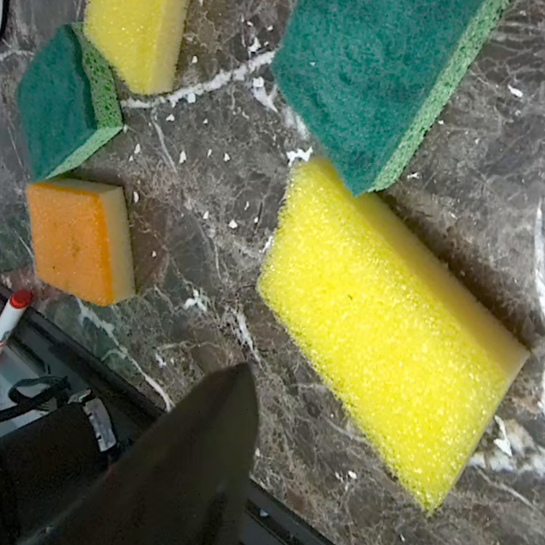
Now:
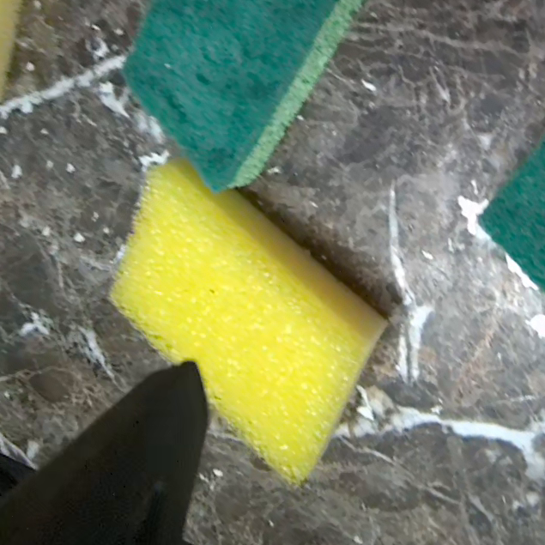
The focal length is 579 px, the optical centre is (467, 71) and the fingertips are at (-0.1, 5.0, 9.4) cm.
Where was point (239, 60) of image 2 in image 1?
[380, 60]
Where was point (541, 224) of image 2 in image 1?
out of view
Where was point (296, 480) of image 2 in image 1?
[429, 505]
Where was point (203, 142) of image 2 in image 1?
[345, 143]
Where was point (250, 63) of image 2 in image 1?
[391, 63]
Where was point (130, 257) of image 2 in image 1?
[275, 252]
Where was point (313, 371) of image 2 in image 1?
[450, 398]
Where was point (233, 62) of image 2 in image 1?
[375, 62]
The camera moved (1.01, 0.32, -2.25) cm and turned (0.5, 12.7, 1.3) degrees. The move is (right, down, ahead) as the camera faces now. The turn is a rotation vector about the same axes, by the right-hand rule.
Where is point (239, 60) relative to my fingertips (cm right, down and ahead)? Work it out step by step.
Match in image 1: (380, 60)
Lens distortion: small
Without the rotation = (380, 60) rotated by (-0.5, -12.7, -1.3) degrees = (242, 68)
Parallax in y = 68 - 60 = 8 px, too small to triangulate
Depth ~ 21.7 cm
Right of the camera = (x - centre x) * depth / focal length = (239 - 467) * 21.7 / 579 = -8.5 cm
Down from the camera = (y - centre y) * depth / focal length = (60 - 71) * 21.7 / 579 = -0.4 cm
From the fingertips = (right, down, depth) - fingertips = (-8.5, -0.4, 21.7) - (-0.1, 5.0, 9.4) = (-8.4, -5.4, 12.3) cm
If I closed now, would that point be between the fingertips? no
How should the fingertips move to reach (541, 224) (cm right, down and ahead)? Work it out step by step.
Match in image 1: out of view, so can't triangulate
Depth ~ 17.5 cm
Right of the camera ~ 2.2 cm
Down from the camera ~ 4.3 cm
From the fingertips = (right, down, depth) - fingertips = (2.2, 4.3, 17.5) - (-0.1, 5.0, 9.4) = (2.3, -0.7, 8.1) cm
If I closed now, would that point be between the fingertips? no
